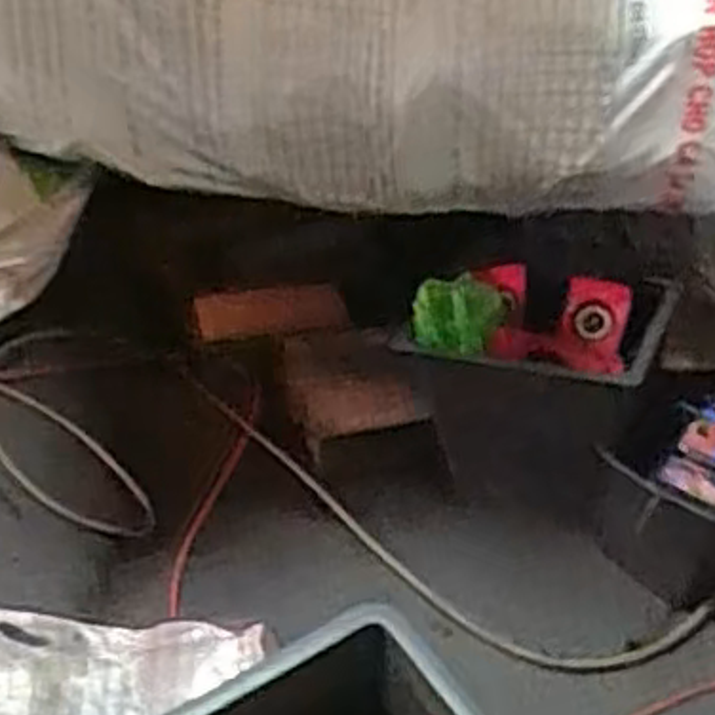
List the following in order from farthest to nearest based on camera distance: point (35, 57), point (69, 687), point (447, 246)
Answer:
point (447, 246)
point (35, 57)
point (69, 687)

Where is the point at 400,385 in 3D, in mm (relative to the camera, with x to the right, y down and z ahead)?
(45, 29, 1162)

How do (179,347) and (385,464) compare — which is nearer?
(385,464)

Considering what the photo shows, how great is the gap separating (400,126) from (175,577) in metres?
0.48

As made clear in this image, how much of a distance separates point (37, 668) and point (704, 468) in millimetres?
628

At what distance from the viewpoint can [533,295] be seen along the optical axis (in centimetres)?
129.5

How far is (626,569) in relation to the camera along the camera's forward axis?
42.40 inches

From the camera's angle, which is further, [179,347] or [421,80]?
[179,347]

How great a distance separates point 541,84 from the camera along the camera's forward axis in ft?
3.36

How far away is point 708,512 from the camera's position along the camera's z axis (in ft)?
3.37

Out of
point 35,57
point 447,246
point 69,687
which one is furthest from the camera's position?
point 447,246

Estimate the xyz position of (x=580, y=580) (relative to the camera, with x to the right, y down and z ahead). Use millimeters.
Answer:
(217, 217, 1085)

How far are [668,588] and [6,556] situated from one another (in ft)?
2.10

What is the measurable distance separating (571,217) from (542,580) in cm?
37.7

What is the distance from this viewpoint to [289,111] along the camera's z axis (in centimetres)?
109.7

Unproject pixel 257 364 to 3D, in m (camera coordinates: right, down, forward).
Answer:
(-0.113, 0.008, 1.296)

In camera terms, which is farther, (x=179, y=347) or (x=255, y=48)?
(x=179, y=347)

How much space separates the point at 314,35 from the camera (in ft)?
3.47

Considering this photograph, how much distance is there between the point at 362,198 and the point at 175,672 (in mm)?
514

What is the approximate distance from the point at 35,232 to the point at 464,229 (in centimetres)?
45.9

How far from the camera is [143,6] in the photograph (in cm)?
104.4

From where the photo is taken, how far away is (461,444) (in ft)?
3.78

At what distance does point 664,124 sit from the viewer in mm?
1030
